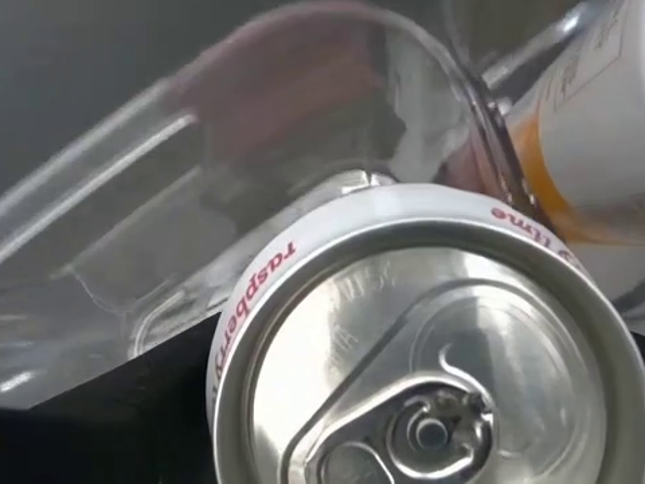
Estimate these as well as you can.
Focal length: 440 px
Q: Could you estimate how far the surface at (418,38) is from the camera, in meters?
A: Around 0.177 m.
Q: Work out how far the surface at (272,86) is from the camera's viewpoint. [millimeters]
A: About 184 mm from the camera.
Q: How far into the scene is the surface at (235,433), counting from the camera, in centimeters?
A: Roughly 6.5 cm from the viewpoint.
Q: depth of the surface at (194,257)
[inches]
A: About 7.6 in.
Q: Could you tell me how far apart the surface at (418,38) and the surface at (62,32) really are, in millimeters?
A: I get 163 mm.
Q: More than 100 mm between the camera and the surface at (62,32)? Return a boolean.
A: True
